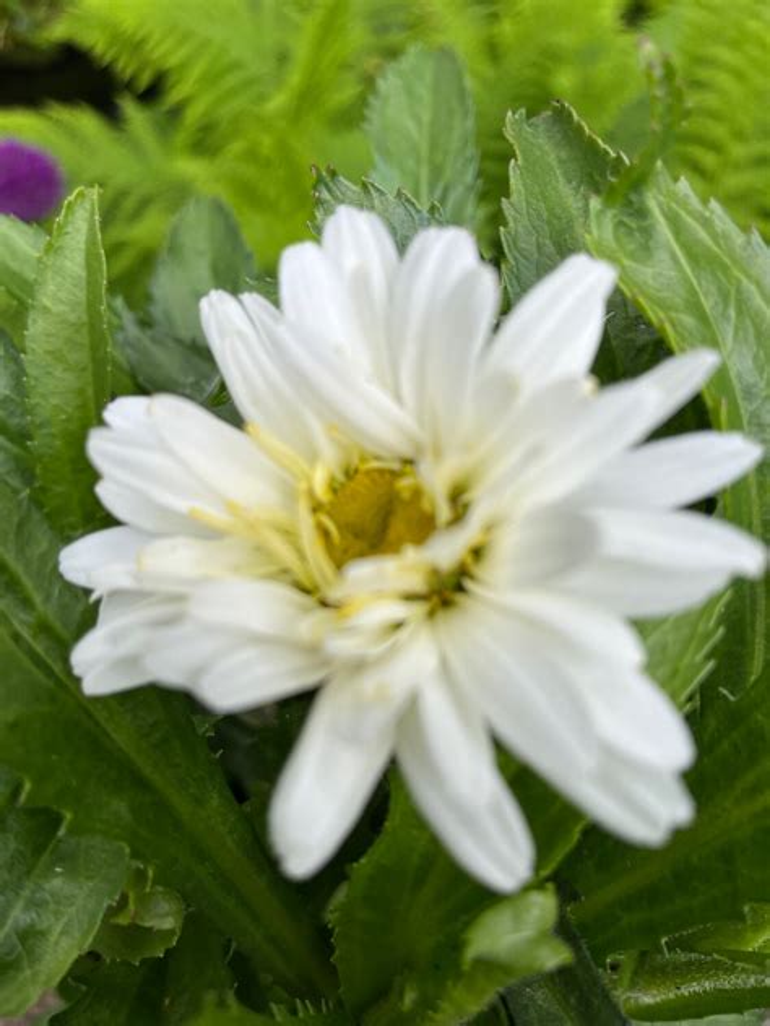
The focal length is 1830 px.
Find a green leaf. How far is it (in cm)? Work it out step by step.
Location: (67, 362)
Edges: (64, 531), (80, 190)
Size in the image = √((80 − 64)² + (531 − 190)²) = 341 px
True size ≈ 5.2 cm
Depth = focal length × true size / size in the image = 1830 × 5.2 / 341 = 27.9 cm
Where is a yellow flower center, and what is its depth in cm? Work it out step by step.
Location: (376, 513)
Edges: (322, 533), (426, 495)
Size in the image = √((426 − 322)² + (533 − 495)²) = 111 px
True size ≈ 1.4 cm
Depth = focal length × true size / size in the image = 1830 × 1.4 / 111 = 23.1 cm
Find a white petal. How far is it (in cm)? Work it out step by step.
Location: (441, 328)
Edges: (434, 447), (447, 229)
Size in the image = √((447 − 434)² + (447 − 229)²) = 218 px
True size ≈ 2.7 cm
Depth = focal length × true size / size in the image = 1830 × 2.7 / 218 = 22.7 cm
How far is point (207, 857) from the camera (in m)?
0.28
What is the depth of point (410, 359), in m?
0.23
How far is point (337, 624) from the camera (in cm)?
21.0
